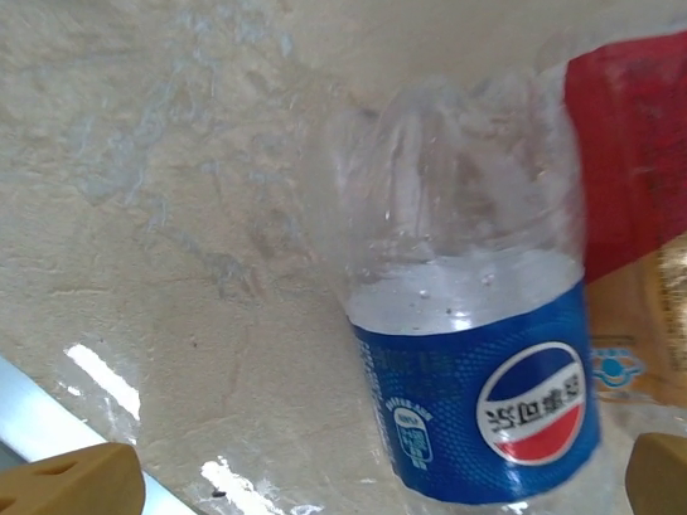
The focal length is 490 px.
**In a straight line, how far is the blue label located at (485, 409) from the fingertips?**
Around 1.0 in to the blue label located at (485, 409).

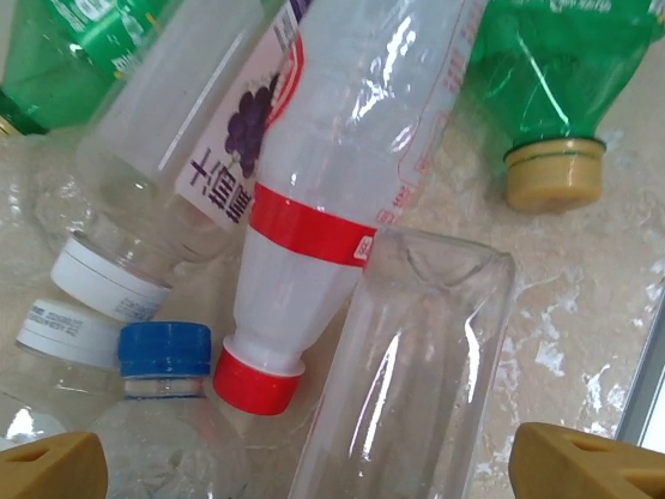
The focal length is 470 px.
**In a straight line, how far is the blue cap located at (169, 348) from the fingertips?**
Around 3.1 in to the blue cap located at (169, 348).

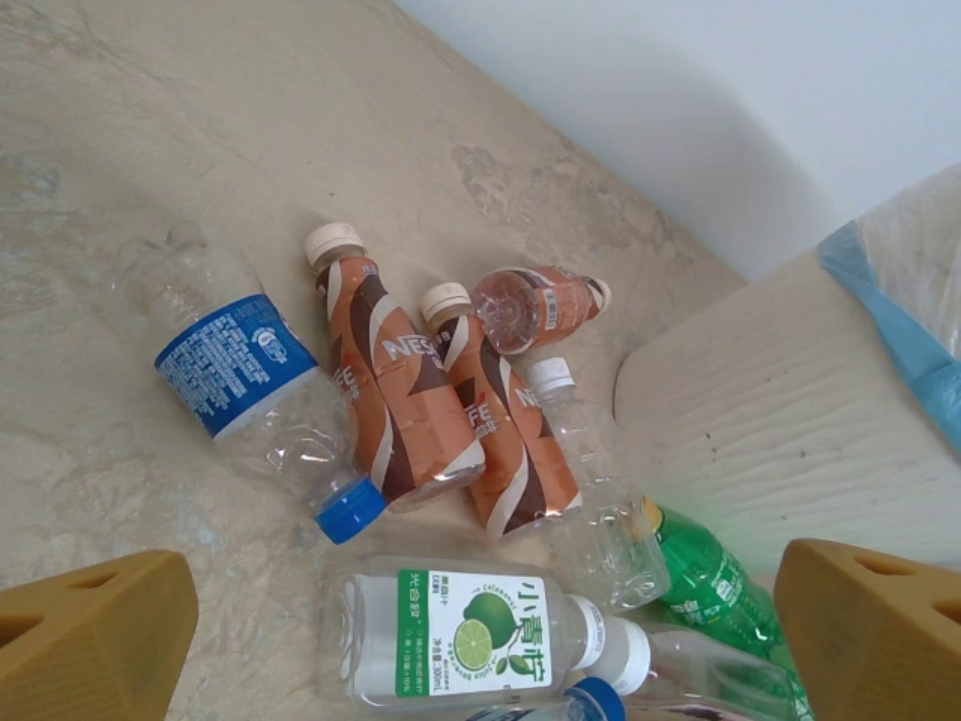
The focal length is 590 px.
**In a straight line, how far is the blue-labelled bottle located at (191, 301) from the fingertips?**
Around 7.9 in to the blue-labelled bottle located at (191, 301).

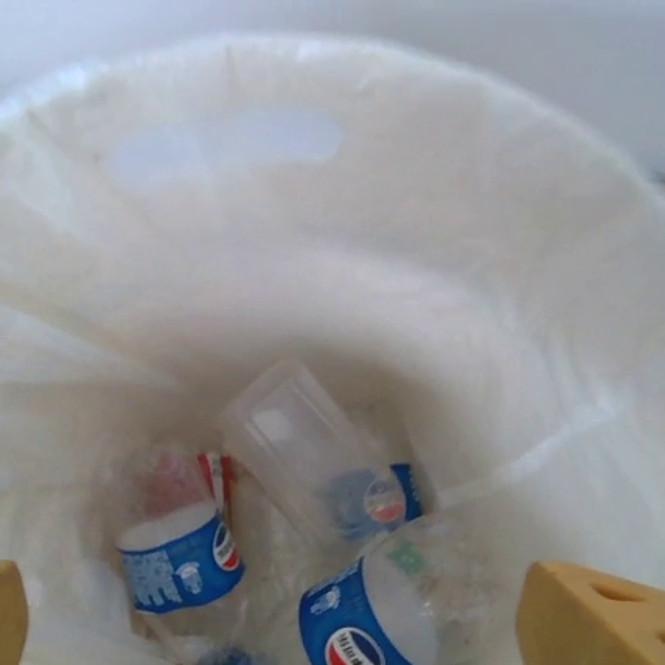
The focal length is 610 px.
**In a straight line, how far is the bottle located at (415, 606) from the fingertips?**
Around 8.3 in to the bottle located at (415, 606).

